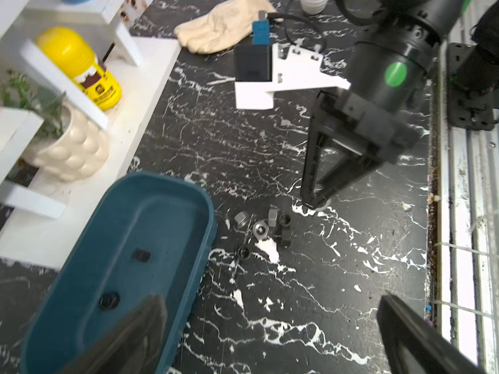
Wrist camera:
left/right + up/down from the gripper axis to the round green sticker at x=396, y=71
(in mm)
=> The gripper should go 92 mm to the right and 77 mm up.
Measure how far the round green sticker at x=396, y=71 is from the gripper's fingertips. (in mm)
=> 172 mm, roughly.
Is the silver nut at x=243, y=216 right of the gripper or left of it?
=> Left, I think.
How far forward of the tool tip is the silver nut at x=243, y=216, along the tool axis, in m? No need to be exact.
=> Around 0.21 m to go.
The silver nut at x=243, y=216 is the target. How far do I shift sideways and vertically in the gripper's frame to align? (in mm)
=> In the tool frame, pointing the fingers straight at the silver nut at x=243, y=216 calls for a shift of 45 mm to the left and 111 mm down.
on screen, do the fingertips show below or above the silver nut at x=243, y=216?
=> In the picture, the fingertips are below the silver nut at x=243, y=216.
